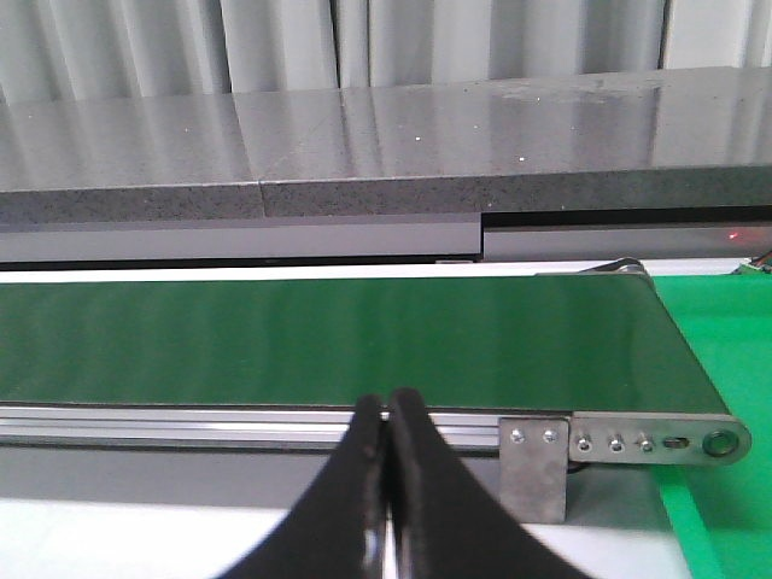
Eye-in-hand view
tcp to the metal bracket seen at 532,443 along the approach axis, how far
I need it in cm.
roughly 14.1 cm
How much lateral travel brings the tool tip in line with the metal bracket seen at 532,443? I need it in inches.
right by 2.8 in
